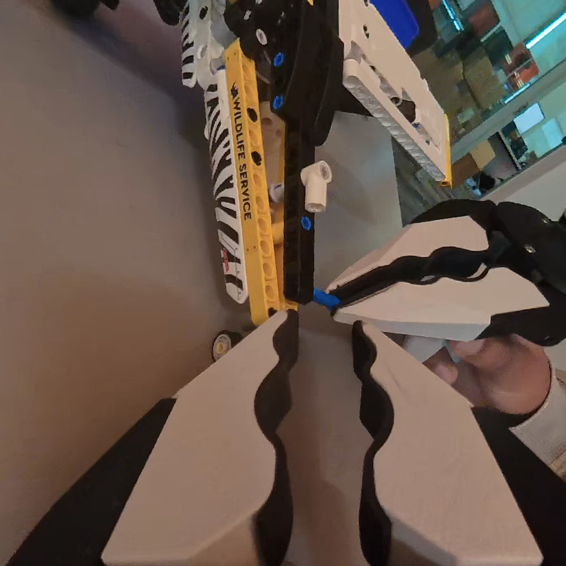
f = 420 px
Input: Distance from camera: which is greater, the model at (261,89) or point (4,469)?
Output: model at (261,89)
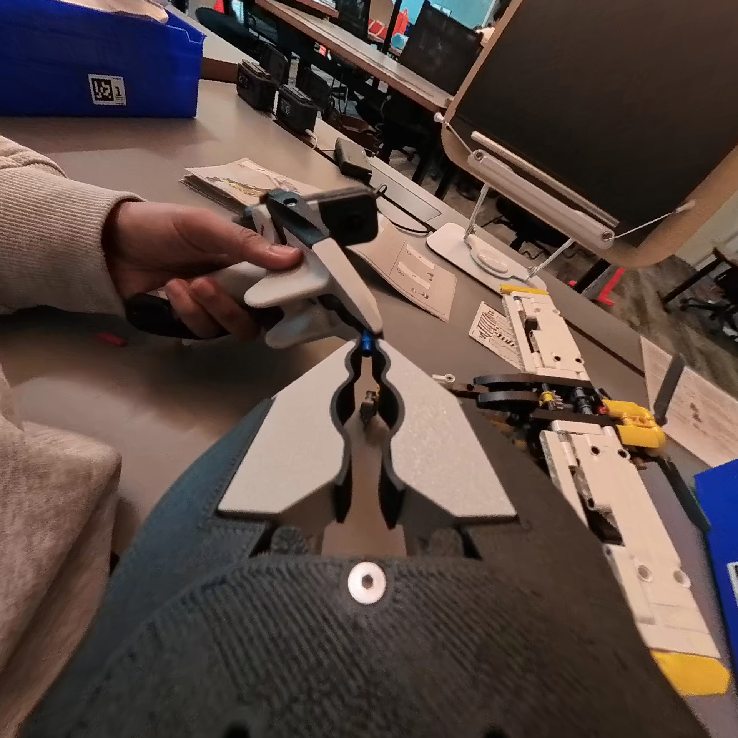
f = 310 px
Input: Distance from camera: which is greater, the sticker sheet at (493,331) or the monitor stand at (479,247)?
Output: monitor stand
